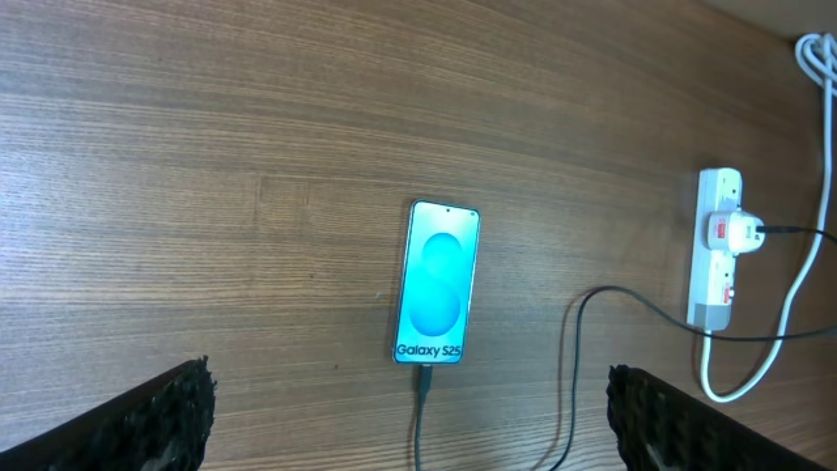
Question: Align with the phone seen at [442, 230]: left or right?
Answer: Right.

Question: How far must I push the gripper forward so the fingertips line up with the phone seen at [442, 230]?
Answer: 28.0 cm.

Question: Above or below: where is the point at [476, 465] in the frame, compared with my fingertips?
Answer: Below.

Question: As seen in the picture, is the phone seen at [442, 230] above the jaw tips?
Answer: Yes.

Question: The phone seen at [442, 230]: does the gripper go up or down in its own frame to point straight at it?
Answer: Down.

